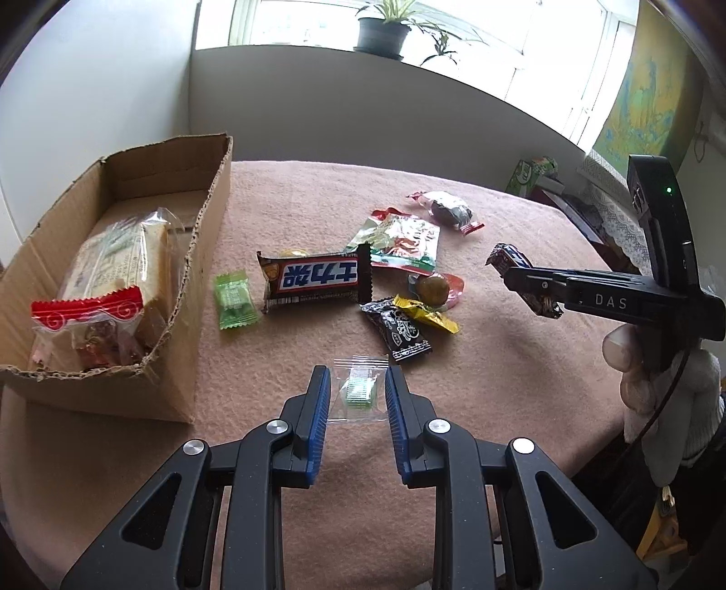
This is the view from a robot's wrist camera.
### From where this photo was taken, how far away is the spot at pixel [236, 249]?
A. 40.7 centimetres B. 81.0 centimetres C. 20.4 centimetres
C

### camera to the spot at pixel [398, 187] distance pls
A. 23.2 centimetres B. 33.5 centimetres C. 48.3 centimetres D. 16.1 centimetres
B

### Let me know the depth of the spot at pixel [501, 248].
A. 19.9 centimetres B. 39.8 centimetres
A

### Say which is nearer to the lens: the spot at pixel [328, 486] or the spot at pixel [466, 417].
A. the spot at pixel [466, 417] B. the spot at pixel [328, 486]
B

